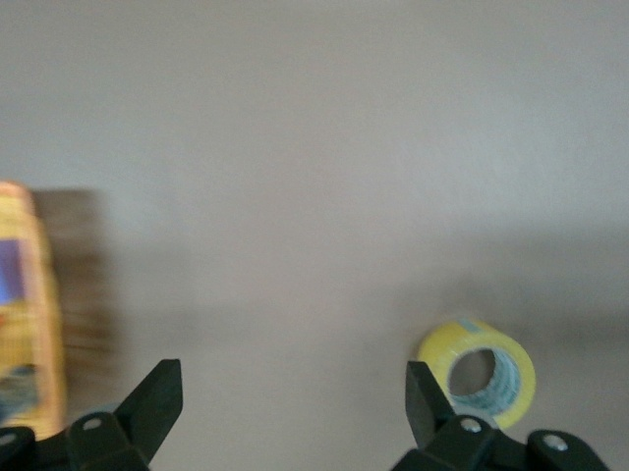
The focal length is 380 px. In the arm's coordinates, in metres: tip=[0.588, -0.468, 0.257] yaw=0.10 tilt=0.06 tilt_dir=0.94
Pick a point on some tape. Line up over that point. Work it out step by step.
Tape: at (479, 373)
Spot straight below the gripper: (299, 286)
Gap right in the picture ≈ 0.203 m
Gap up in the picture ≈ -0.107 m
Picture right, in the arm's axes = (cos(yaw), sin(yaw)) = (cos(0.10), sin(0.10)) = (0.995, 0.100)
Picture up, in the arm's axes = (-sin(yaw), cos(yaw)) = (-0.100, 0.995)
Move = gap right × picture right + gap up × picture up = 0.203 × (0.995, 0.100) + (-0.107) × (-0.100, 0.995) = (0.213, -0.086) m
Goal = tip + move = (0.588, -0.468) + (0.213, -0.086) = (0.801, -0.554) m
Distance to move = √(0.213² + (-0.086)²) = 0.230 m
Already lined up (within 0.02 m)? 0.230 ≥ 0.02, so no
